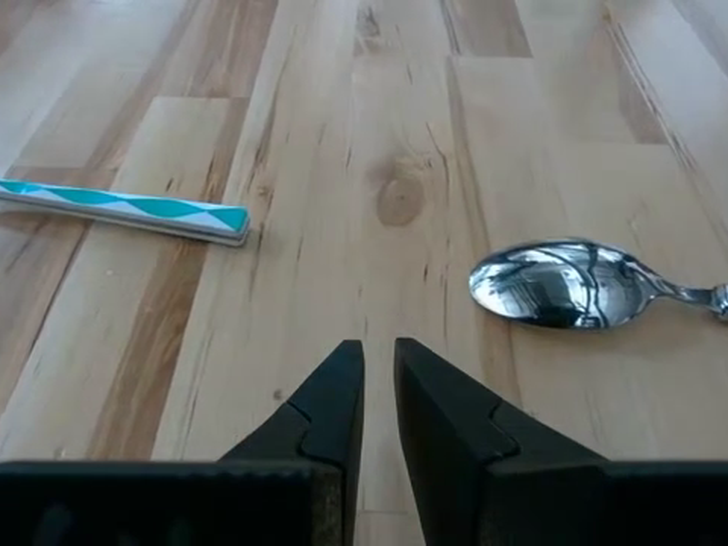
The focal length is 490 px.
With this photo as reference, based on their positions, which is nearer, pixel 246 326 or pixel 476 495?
pixel 476 495

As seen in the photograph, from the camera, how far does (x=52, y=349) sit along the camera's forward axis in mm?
139

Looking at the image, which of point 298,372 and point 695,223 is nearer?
point 298,372

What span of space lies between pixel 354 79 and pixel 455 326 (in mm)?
136

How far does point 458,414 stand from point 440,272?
0.09 meters

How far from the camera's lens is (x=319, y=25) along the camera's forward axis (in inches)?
10.16

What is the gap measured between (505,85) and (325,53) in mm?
88

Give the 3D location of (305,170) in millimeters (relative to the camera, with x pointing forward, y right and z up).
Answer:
(190, -23, 40)

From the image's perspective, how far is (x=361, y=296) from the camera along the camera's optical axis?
15.6 cm

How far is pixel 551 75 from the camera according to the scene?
0.23 meters

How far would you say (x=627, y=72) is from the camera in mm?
239

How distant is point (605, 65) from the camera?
24.2 centimetres

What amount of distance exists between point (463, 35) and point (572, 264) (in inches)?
6.10

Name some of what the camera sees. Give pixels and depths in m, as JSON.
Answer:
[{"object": "purple spoon", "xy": [607, 288], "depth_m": 0.152}, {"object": "teal spoon", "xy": [100, 211], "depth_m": 0.164}]

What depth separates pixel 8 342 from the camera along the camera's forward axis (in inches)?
5.52

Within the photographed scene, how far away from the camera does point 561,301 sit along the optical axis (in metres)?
0.15

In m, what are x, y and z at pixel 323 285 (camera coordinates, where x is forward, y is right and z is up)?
(0.157, -0.013, -0.004)
